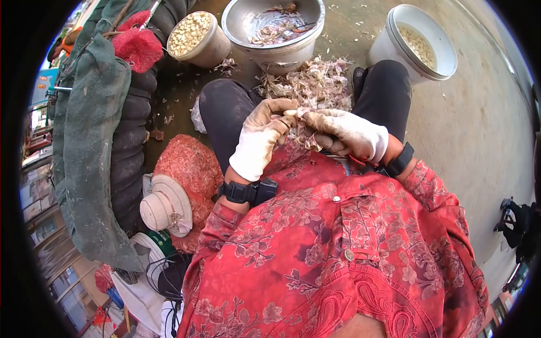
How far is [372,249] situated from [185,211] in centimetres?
71.3

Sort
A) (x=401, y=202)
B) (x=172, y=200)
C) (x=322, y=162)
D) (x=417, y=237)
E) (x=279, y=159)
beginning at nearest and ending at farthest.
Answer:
(x=417, y=237) < (x=401, y=202) < (x=322, y=162) < (x=279, y=159) < (x=172, y=200)

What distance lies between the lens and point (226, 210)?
11.51 inches

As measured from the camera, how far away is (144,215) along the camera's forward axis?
1.745 ft

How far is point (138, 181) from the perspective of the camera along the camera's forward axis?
71.3 centimetres

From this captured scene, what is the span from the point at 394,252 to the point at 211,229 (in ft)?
0.955

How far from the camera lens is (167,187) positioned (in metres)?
0.623

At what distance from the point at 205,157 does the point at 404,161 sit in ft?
2.421

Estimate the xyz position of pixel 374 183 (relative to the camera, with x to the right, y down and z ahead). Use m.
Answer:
(0.124, 0.016, 0.216)

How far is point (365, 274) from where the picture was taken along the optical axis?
13.1cm

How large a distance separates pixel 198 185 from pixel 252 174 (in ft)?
1.702

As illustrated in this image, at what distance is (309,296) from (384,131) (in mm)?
246

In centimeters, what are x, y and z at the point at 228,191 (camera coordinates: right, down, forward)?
(-9.5, 3.3, 28.8)

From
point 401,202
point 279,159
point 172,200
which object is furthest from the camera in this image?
point 172,200

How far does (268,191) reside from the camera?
1.013 ft

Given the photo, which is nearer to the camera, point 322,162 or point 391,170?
point 391,170

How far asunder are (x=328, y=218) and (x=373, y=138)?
5.44 inches

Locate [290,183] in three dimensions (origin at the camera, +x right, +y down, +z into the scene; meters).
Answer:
(0.011, 0.022, 0.327)

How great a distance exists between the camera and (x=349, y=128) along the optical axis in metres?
0.239

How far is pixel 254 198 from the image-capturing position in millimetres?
314

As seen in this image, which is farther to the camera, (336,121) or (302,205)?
(336,121)

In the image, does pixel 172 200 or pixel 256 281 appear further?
pixel 172 200

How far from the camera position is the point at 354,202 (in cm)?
19.1
